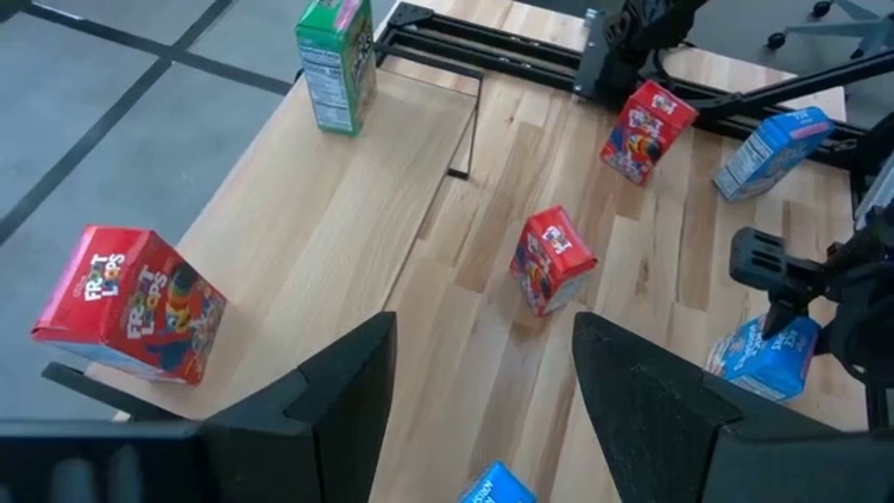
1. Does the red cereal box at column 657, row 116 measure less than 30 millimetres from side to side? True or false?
False
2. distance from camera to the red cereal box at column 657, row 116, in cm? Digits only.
54.4
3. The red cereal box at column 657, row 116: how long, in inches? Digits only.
4.8
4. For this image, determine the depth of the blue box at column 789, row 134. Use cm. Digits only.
52.8
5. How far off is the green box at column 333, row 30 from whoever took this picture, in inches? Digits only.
14.3
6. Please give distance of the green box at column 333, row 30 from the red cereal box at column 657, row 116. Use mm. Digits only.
390
